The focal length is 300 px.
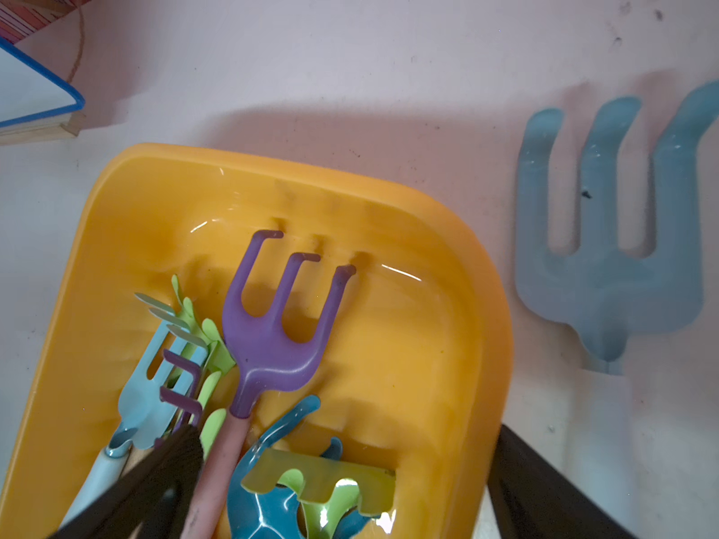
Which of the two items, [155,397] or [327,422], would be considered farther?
[155,397]

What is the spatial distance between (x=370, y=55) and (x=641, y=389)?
22.6 cm

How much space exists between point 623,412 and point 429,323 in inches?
3.41

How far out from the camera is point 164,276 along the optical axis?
0.709 ft

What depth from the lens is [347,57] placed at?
21.1cm

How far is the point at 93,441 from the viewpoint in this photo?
0.217 m

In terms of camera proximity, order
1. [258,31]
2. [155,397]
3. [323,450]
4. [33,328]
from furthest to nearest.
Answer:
[33,328] → [258,31] → [155,397] → [323,450]

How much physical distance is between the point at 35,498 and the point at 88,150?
0.996ft

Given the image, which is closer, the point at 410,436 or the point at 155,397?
the point at 410,436

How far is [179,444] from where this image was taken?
3.26 inches

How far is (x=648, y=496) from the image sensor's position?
0.129 meters

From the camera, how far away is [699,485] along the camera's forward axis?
0.408 ft

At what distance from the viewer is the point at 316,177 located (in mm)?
121

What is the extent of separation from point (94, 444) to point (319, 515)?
193mm

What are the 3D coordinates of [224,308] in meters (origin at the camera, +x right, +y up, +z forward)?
(-0.079, -0.021, 0.173)

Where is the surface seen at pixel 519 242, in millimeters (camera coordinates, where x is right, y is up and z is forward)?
(79, 12, 154)

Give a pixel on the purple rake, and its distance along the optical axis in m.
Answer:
(276, 337), 0.164 m

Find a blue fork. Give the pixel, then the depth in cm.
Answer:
(605, 280), 13.7 cm

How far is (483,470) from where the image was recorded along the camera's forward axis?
0.298 ft
